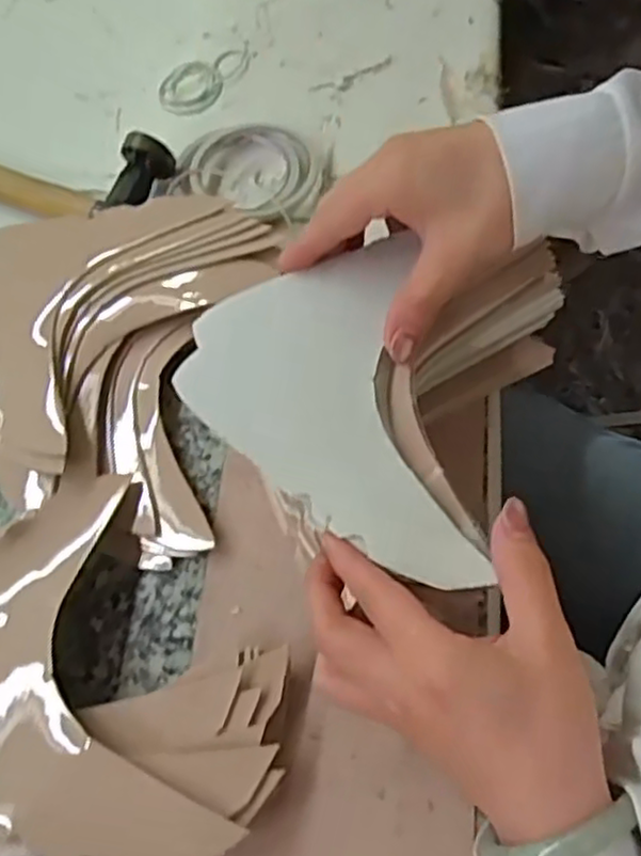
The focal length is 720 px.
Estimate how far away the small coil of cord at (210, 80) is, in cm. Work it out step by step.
Edge pixels: (157, 94), (248, 66)
True size ≈ 7.5 cm
Apparent size = √((248 − 157)² + (94 − 66)²) = 95 px
Depth = focal length × true size ÷ apparent size = 720 × 7.5 ÷ 95 = 56.8 cm
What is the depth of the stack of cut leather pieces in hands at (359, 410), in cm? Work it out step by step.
Edge pixels: (193, 324), (546, 324)
True size ≈ 18.6 cm
Apparent size = 546 − 193 = 353 px
Depth = focal length × true size ÷ apparent size = 720 × 18.6 ÷ 353 = 37.9 cm
